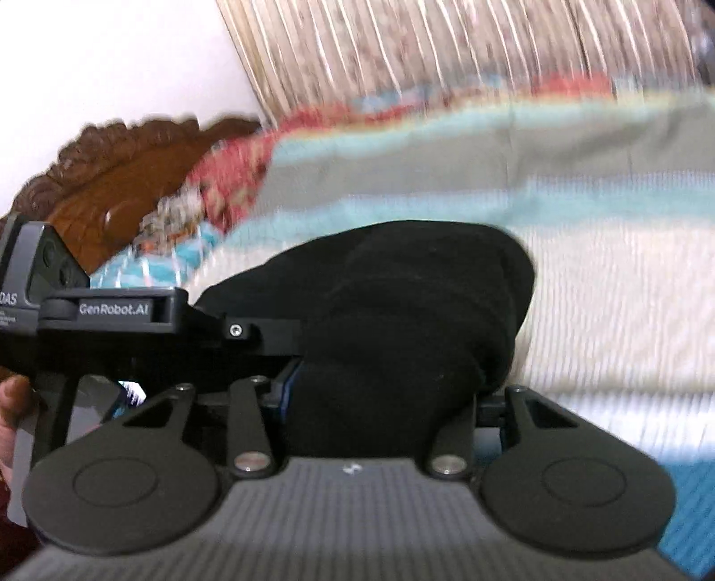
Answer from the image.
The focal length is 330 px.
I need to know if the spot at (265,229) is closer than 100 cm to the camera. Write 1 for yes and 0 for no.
1
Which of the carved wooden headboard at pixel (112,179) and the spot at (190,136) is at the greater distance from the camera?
the spot at (190,136)
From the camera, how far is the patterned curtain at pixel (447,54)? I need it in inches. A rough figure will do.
40 in
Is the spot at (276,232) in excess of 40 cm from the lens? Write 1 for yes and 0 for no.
1
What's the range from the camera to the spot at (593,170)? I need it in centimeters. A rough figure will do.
42 cm
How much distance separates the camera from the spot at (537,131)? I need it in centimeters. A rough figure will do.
53 cm
